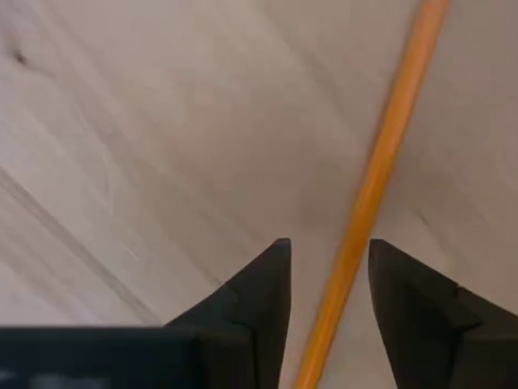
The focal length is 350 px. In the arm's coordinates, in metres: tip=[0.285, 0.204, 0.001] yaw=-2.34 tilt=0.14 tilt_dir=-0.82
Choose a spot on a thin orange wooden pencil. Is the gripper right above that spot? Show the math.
Thin orange wooden pencil: at (383, 149)
Spot straight below the gripper: (328, 242)
Gap right in the image: about 0.017 m
Gap up in the image: about 0.031 m
Image right, in the arm's axes = (cos(yaw), sin(yaw)) = (cos(-2.34), sin(-2.34)) = (-0.696, -0.718)
Image up, in the arm's axes = (-sin(yaw), cos(yaw)) = (0.718, -0.696)
Move = gap right * image right + gap up * image up = 0.017 * (-0.696, -0.718) + 0.031 * (0.718, -0.696) = (0.010, -0.034) m
Target = tip + move = (0.285, 0.204) + (0.010, -0.034) = (0.295, 0.170) m
Length of the move = sqrt(0.010^2 + (-0.034)^2) = 0.035 m
Lined up (within 0.02 m)? 0.035 >= 0.02, so no
